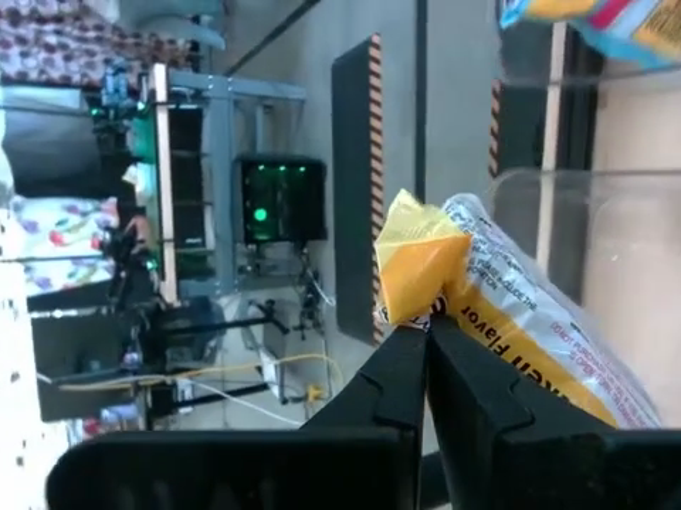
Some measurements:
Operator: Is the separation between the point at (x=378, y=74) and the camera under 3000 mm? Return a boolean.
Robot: True
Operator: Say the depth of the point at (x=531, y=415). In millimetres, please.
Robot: Somewhere near 59 mm.
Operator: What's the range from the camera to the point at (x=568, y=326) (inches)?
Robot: Maybe 4.1 in.
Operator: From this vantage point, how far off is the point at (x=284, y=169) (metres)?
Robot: Close to 2.527 m.
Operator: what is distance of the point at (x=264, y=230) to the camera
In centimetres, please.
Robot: Around 250.9 cm.
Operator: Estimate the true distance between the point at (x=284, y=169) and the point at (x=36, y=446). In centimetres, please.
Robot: It's about 265.3 cm.
